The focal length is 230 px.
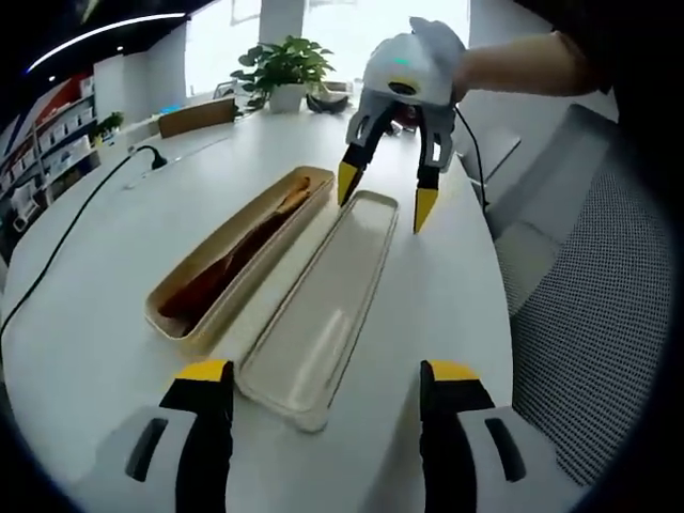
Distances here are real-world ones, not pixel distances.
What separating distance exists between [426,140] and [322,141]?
0.320 meters

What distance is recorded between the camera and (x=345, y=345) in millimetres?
135

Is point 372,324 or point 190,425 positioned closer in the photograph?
point 190,425

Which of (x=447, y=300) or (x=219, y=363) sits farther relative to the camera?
(x=447, y=300)

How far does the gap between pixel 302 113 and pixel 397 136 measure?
1.396 ft

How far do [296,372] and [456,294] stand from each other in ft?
0.463

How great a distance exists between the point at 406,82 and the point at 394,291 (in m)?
0.163

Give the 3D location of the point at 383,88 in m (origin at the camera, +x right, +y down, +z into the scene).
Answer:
(0.039, -0.138, 0.142)

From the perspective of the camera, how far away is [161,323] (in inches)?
4.33

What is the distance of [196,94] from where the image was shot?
258.0 cm

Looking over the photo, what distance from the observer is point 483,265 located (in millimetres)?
200

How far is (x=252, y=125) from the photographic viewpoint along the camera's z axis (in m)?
0.580

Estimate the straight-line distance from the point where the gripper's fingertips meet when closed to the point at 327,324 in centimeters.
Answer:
2.2

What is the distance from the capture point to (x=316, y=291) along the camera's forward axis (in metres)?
0.163

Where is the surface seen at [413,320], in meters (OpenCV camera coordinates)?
(0.056, 0.044, 0.152)

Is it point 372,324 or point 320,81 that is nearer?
point 372,324

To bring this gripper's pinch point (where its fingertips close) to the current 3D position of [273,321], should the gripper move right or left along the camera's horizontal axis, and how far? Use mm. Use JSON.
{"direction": "left", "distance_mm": 38}

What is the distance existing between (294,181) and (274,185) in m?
0.037

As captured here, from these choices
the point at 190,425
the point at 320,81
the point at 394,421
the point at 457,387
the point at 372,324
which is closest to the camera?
the point at 190,425

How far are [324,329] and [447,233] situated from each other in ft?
0.587

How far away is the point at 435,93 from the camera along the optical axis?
0.128m

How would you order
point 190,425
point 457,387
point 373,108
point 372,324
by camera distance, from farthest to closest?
point 373,108 → point 372,324 → point 457,387 → point 190,425

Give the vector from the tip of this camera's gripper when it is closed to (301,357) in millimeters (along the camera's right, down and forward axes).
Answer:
(-17, 9, 2)

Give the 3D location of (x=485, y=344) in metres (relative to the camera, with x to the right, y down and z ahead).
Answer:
(0.116, 0.066, 0.136)

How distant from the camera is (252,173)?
0.302 meters

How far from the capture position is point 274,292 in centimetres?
15.9

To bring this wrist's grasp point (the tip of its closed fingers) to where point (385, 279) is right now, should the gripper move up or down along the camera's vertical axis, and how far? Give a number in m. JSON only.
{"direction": "up", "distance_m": 0.034}
